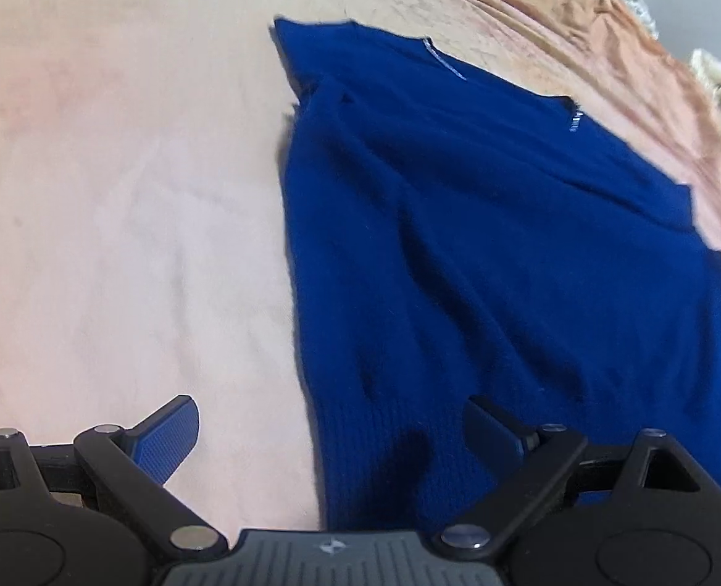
Q1. Could you estimate how far the surface at (361, 51) is from the camera in mm? Format: JSON
A1. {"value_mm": 371}

Q2. Work out how far the surface at (704, 182) is from the surface at (570, 93). I need it in mm. Format: JSON
A2. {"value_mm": 246}

Q3. From the camera's point of view, which is nearer: the surface at (658, 23) or the surface at (349, 7)? Format: JSON
A3. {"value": "surface at (349, 7)"}

Q4. What distance separates the surface at (136, 401) from the camera in mm? Format: JSON
A4. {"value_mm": 150}

Q5. Is the surface at (570, 93) less than 300 mm from the camera? Format: JSON
A5. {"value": false}

Q6. how far behind the surface at (169, 117), depth-wise, is the surface at (704, 182) in mm? Format: JSON
A6. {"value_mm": 277}

